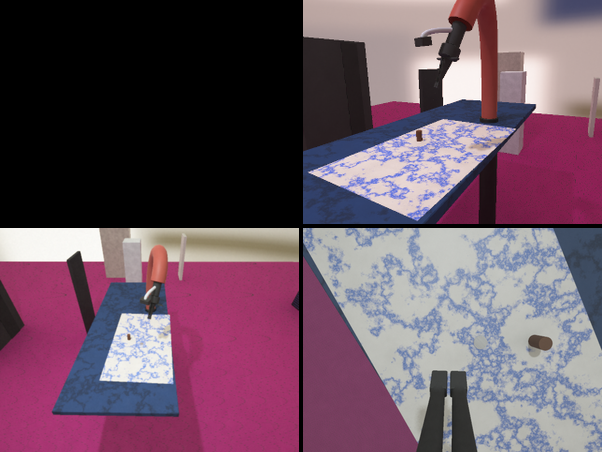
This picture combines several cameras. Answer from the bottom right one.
| pixel <318, 283> z-depth (cm) | 108 |
| the coin @ <480, 342> z-depth (cm) | 32 |
| the cylinder @ <540, 342> z-depth (cm) | 29 |
| pixel <316, 313> z-depth (cm) | 110 |
| pixel <531, 409> z-depth (cm) | 34 |
| pixel <581, 388> z-depth (cm) | 34 |
| farther object (pixel <520, 397> | pixel <314, 363>) | pixel <314, 363> |
